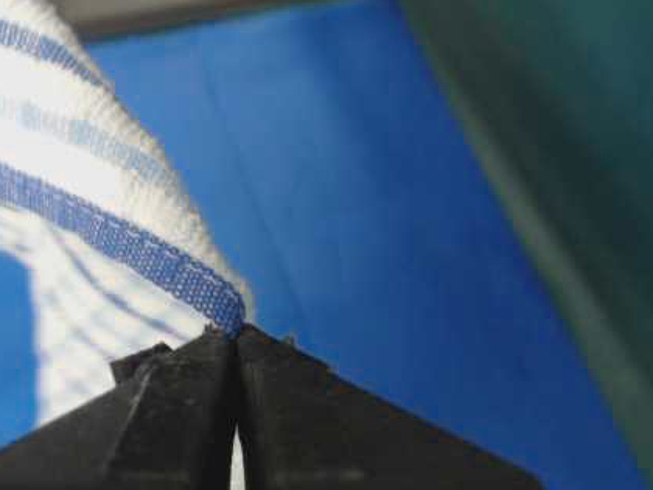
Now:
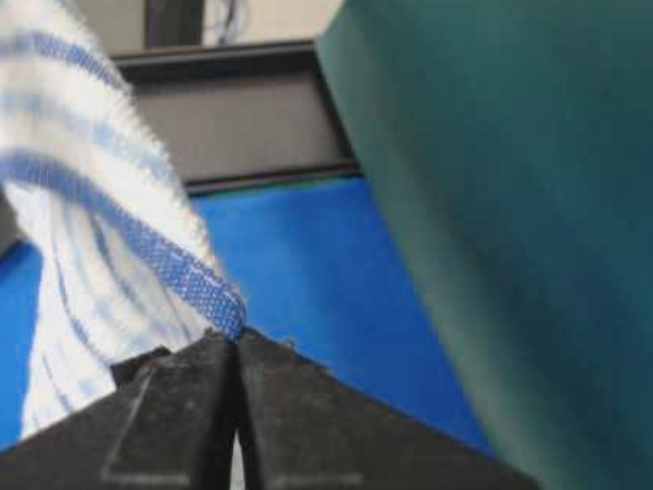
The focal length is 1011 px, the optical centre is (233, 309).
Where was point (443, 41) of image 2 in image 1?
out of view
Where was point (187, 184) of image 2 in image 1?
[192, 10]
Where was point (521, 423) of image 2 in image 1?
[578, 251]
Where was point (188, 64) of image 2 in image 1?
out of view
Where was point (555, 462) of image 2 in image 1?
[618, 291]
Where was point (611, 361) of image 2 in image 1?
out of view
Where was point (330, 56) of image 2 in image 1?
out of view
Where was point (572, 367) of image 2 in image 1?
[638, 183]
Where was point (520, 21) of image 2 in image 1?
out of view
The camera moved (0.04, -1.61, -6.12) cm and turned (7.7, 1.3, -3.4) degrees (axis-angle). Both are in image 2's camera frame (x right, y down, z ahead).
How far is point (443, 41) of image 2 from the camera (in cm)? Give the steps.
Same point in image 1: out of view, so can't triangulate
Estimated depth ≈ 72.3 cm
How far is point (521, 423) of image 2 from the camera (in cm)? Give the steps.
Same point in image 1: (578, 251)
Lens distortion: small
Without the rotation = (578, 251) rotated by (-7.7, -1.3, 3.4) degrees = (552, 407)
Parallax in x = 552 − 521 = 31 px
Pixels from centre = 552 − 233 = 319 px
Depth = (focal length × move right − pixels from centre × move ahead) ÷ parallax = (1011 × 0.04 − 319 × (-6.12)) ÷ 31 = (40.44 − (-1952.28)) ÷ 31 = 1992.72 ÷ 31 = 64.3 cm
